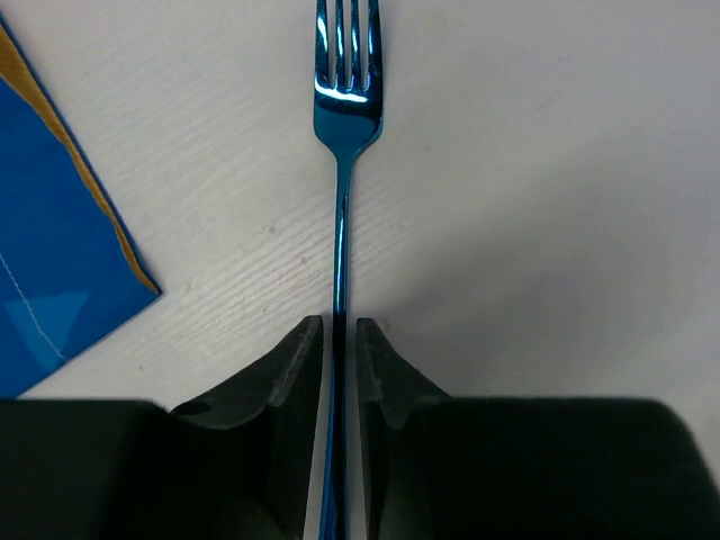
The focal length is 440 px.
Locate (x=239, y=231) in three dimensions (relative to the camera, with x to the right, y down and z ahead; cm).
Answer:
(-4.0, -1.6, 15.1)

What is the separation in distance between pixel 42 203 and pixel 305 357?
0.12m

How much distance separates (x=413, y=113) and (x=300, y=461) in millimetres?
111

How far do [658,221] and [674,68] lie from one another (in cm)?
4.8

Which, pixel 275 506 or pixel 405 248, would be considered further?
pixel 405 248

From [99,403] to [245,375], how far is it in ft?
0.20

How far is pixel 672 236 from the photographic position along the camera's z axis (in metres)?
0.14

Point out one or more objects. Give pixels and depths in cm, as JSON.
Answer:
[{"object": "blue metal fork", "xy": [343, 113], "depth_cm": 14.3}]

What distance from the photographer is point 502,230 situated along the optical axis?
0.471 feet

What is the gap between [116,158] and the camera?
0.15 m

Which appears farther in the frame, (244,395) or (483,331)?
(483,331)

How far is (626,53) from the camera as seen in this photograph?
5.45 inches

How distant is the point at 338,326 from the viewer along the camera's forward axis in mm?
147

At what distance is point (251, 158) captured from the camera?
0.15m

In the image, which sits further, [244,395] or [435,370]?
[435,370]

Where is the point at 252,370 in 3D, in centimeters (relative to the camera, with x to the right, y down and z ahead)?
(-2.3, 2.0, 9.7)

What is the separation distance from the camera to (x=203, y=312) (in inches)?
6.01

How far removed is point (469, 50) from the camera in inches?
5.60
